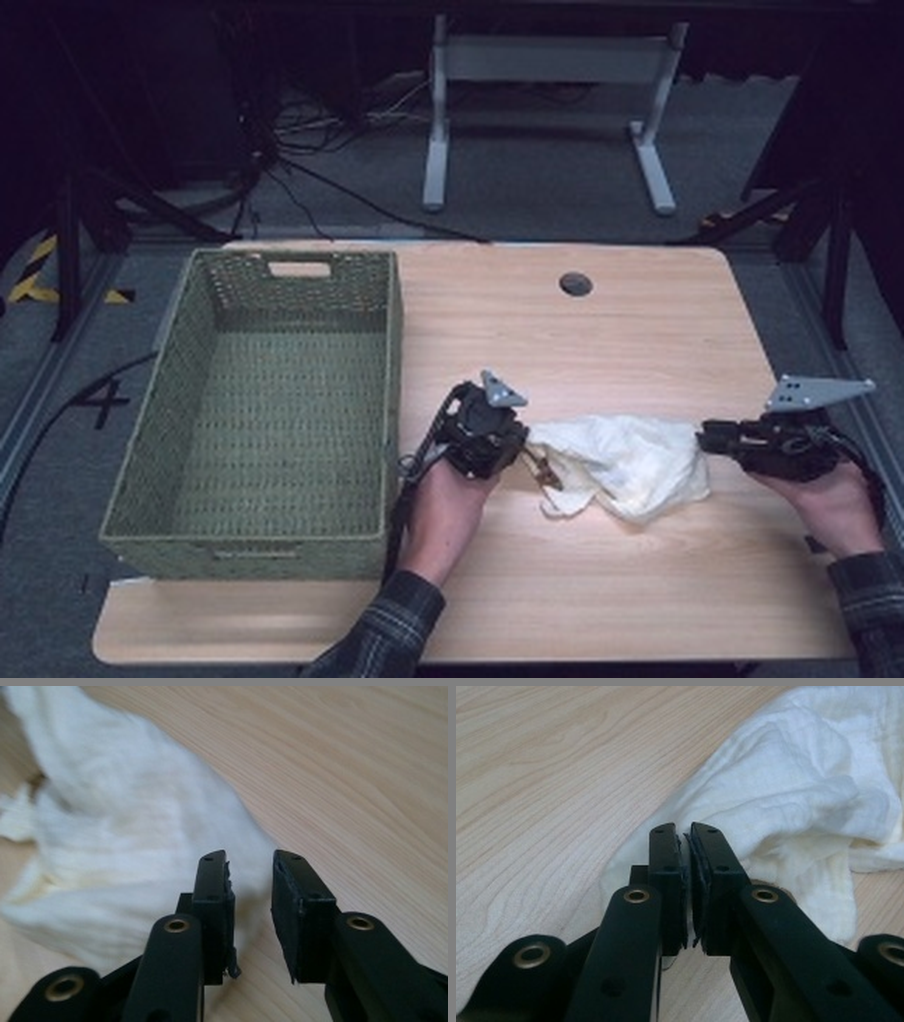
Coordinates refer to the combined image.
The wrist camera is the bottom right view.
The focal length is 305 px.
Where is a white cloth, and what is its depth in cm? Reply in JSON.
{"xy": [799, 805], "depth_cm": 15.7}
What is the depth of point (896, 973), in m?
0.055
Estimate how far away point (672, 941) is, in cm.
8.6
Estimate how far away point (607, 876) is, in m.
0.155
